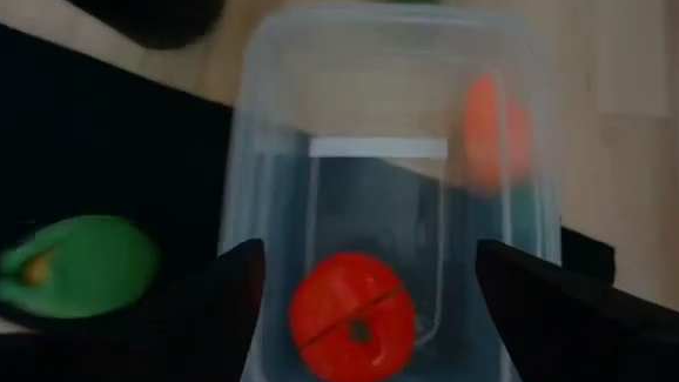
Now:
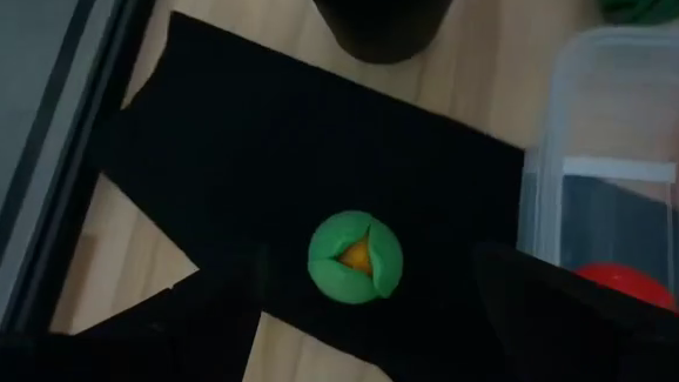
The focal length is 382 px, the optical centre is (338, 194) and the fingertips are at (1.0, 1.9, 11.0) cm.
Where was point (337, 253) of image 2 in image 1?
[14, 269]
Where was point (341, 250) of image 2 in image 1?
[17, 267]
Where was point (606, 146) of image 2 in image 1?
[373, 125]
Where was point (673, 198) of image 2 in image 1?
[445, 172]
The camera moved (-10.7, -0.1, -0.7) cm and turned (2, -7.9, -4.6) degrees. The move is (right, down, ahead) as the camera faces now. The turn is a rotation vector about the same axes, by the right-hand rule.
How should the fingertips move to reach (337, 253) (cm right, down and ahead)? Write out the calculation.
Same point in image 1: (14, 269)
Lens distortion: small
With the camera's turn undone = (14, 269) rotated by (-2, 7.9, 4.6) degrees = (89, 253)
Parallax in x = 89 - 337 = -248 px
Pixels from centre = 89 - 338 = -249 px
Depth = (focal length × move right - pixels from centre × move ahead) / parallax = (382 × (-10.7) - (-249) × (-0.7)) / (-248) = (-4087.4 - 174.3) / (-248) = -4261.7 / (-248) = 17.2 cm
Right of the camera = (x - centre x) × depth / focal length = (337 - 338) × 17.2 / 382 = 0.0 cm
Down from the camera = (y - centre y) × depth / focal length = (253 - 194) × 17.2 / 382 = 2.7 cm
Offset = (right, down, depth) - fingertips = (0.0, 2.7, 17.2) - (1.0, 1.9, 11.0) = (-1.0, 0.8, 6.2) cm
Between the fingers? no
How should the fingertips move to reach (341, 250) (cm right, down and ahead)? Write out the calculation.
Same point in image 1: (17, 267)
Lens distortion: small
With the camera's turn undone = (17, 267) rotated by (-2, 7.9, 4.6) degrees = (92, 251)
Parallax in x = 92 - 341 = -249 px
Pixels from centre = 92 - 338 = -246 px
Depth = (focal length × move right - pixels from centre × move ahead) / parallax = (382 × (-10.7) - (-246) × (-0.7)) / (-249) = (-4087.4 - 172.2) / (-249) = -4259.6 / (-249) = 17.1 cm
Right of the camera = (x - centre x) × depth / focal length = (341 - 338) × 17.1 / 382 = 0.1 cm
Down from the camera = (y - centre y) × depth / focal length = (250 - 194) × 17.1 / 382 = 2.5 cm
Offset = (right, down, depth) - fingertips = (0.1, 2.5, 17.1) - (1.0, 1.9, 11.0) = (-0.9, 0.6, 6.1) cm
Between the fingers? no
